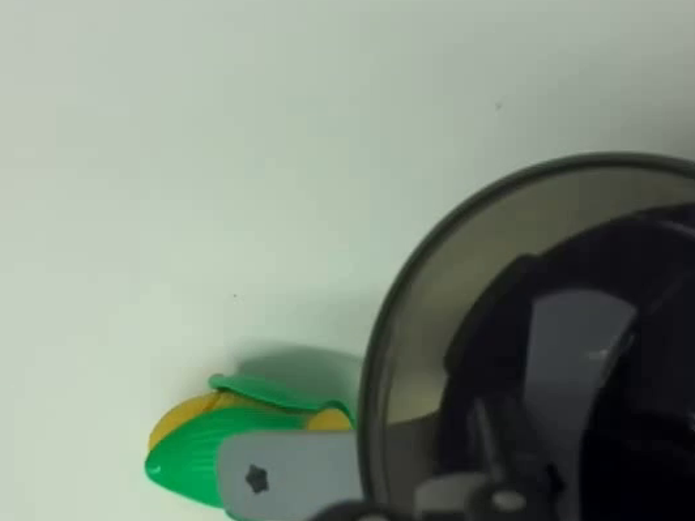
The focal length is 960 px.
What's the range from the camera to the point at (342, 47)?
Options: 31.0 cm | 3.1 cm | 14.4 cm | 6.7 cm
31.0 cm
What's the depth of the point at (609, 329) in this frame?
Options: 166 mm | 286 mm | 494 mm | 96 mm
166 mm
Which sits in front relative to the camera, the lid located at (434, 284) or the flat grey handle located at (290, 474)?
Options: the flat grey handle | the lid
the lid
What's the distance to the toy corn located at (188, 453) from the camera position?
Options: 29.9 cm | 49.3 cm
29.9 cm
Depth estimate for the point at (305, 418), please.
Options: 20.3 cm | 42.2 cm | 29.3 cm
29.3 cm
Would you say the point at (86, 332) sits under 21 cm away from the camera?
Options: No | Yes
No
